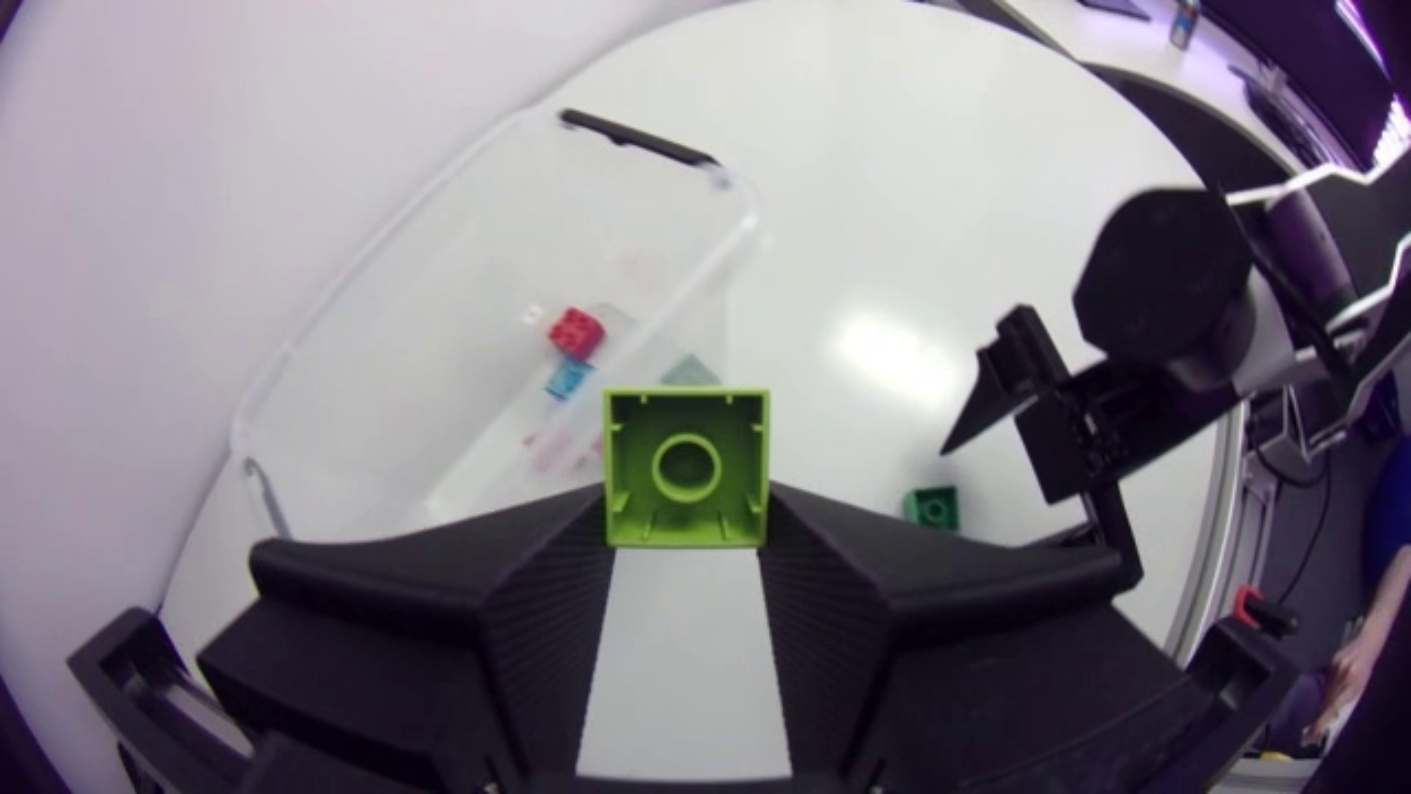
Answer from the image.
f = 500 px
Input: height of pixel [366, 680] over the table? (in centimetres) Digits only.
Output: 28.7
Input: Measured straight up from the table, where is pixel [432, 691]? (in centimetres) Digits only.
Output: 28.7
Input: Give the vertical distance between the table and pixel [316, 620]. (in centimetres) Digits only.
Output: 28.8
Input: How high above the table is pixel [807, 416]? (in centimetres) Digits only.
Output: 0.0
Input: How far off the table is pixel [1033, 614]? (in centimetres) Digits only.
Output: 27.8
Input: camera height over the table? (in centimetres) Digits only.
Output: 32.9
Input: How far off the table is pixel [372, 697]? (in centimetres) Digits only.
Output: 28.8
